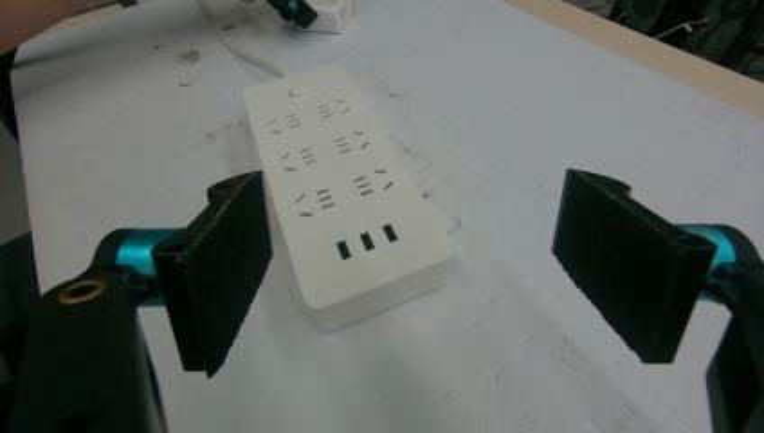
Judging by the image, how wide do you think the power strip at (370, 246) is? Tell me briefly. Looks like 8.5 cm.
